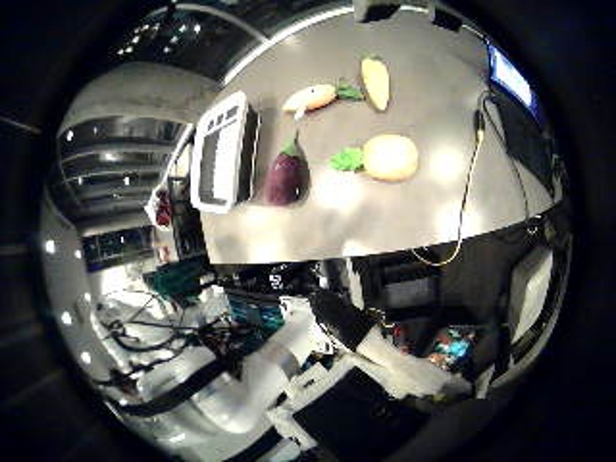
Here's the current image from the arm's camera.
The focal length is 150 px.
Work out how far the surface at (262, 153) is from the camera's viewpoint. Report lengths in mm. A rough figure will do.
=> 439
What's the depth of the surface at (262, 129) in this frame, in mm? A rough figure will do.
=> 428
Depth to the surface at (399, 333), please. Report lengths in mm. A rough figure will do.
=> 812
